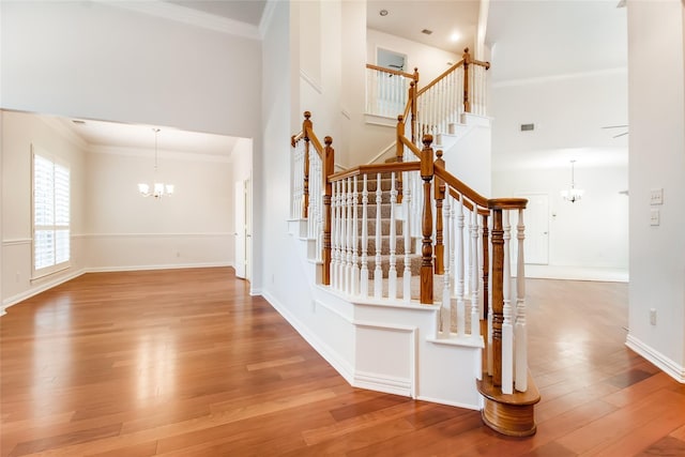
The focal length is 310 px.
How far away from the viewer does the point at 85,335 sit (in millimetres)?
3066

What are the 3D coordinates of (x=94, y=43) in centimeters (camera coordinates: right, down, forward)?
(-306, -229, 388)

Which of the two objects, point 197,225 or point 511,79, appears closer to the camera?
point 511,79

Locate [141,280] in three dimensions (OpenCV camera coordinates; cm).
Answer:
(-385, 101, 602)

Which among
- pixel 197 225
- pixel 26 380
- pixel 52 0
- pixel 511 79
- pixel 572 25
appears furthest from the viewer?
pixel 197 225

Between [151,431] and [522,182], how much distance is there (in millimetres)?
9210

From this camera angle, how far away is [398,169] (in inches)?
80.9

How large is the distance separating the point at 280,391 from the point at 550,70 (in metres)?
7.62

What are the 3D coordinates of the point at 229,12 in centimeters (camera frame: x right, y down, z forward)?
(-155, -297, 431)

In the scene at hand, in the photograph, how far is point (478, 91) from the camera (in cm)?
485

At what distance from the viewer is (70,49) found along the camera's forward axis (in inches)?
148

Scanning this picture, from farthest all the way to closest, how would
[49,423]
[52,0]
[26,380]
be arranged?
[52,0] > [26,380] > [49,423]

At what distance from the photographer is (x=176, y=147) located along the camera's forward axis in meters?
7.19

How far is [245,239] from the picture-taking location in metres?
6.17

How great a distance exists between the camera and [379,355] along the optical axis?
2.10 m

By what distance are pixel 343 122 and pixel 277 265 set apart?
7.60ft

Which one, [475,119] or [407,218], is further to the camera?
[475,119]

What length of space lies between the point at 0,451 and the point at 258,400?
3.91 feet

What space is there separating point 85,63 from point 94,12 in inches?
26.6

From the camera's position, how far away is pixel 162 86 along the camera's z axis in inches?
165

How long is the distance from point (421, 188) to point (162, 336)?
2996mm

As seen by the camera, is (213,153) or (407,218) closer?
(407,218)

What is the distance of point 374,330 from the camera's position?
211cm
